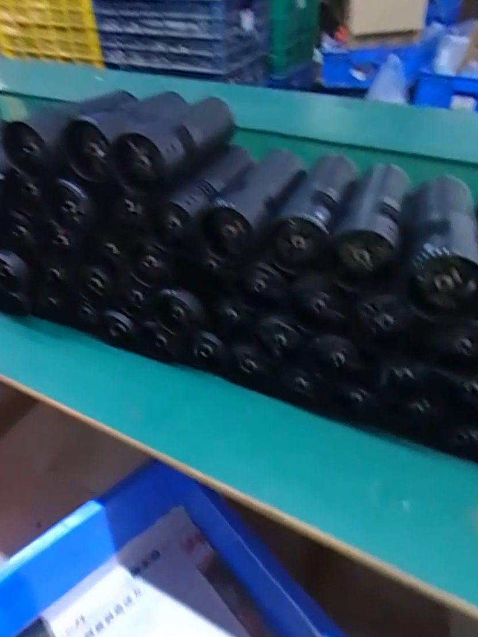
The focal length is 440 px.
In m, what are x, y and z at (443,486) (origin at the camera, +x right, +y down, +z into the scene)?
(0.182, 0.150, 0.390)

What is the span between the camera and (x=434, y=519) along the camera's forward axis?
0.376m

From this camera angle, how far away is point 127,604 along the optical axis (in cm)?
62.7

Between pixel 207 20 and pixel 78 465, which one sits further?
pixel 207 20

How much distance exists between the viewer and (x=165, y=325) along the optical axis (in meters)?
0.484

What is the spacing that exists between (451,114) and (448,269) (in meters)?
1.402

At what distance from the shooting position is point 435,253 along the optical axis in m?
0.304

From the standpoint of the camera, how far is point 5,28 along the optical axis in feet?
7.340

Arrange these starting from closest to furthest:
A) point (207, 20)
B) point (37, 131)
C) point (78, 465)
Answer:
point (37, 131), point (78, 465), point (207, 20)

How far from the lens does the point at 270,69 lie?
2415 mm

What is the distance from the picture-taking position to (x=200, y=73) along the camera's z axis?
1939 millimetres

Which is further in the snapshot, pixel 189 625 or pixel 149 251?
pixel 189 625

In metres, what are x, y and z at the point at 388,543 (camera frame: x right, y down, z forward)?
(0.131, 0.198, 0.384)

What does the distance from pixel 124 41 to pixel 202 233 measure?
200.3 cm

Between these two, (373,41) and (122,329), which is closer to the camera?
(122,329)

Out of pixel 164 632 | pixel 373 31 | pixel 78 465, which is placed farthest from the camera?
pixel 373 31

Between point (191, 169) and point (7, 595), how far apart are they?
590mm

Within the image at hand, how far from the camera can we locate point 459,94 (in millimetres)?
1848

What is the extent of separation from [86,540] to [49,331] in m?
0.309

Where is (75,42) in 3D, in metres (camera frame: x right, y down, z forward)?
(-0.769, -1.301, 2.055)

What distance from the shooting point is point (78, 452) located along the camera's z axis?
1.255 m

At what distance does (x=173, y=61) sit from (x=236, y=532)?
197.8 centimetres

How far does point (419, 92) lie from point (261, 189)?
6.188 feet
